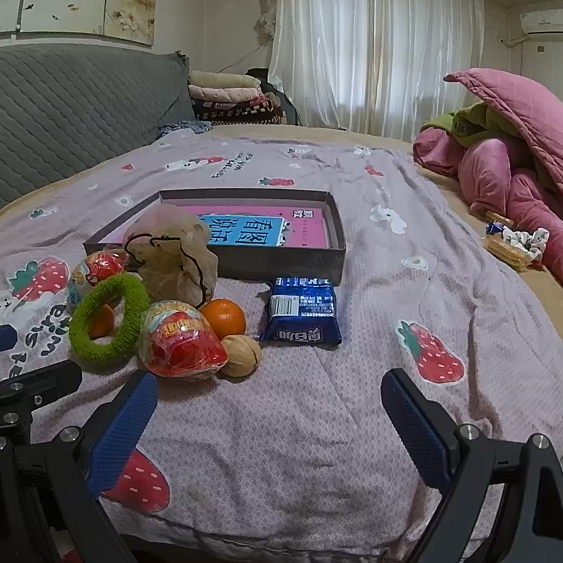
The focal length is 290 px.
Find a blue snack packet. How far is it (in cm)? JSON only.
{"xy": [301, 310], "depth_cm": 22.6}
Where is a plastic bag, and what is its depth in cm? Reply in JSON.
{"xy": [168, 238], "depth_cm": 22.9}
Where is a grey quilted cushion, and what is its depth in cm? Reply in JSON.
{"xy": [91, 95], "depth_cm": 78.8}
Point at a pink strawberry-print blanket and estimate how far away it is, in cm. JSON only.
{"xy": [288, 468], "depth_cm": 14.8}
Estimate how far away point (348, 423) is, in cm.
16.5
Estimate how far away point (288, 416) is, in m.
0.170
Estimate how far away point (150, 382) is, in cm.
10.6
